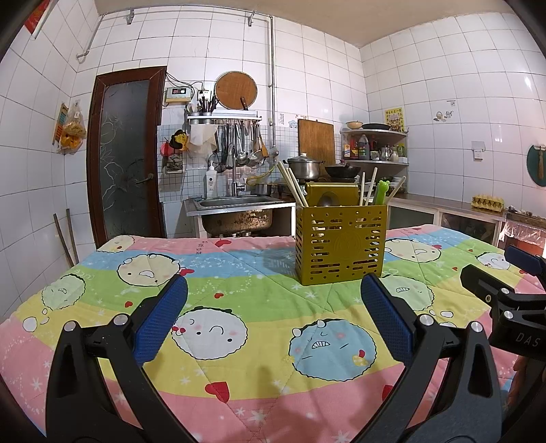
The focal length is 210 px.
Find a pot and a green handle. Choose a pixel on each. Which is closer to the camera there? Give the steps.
Pot: at (306, 168), depth ~ 146.4 cm
Green handle: at (382, 189), depth ~ 31.7 cm
Compare the depths: 31.7 < 146.4
Answer: green handle
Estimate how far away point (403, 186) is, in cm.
185.0
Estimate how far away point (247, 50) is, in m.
1.46
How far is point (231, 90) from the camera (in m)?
1.48
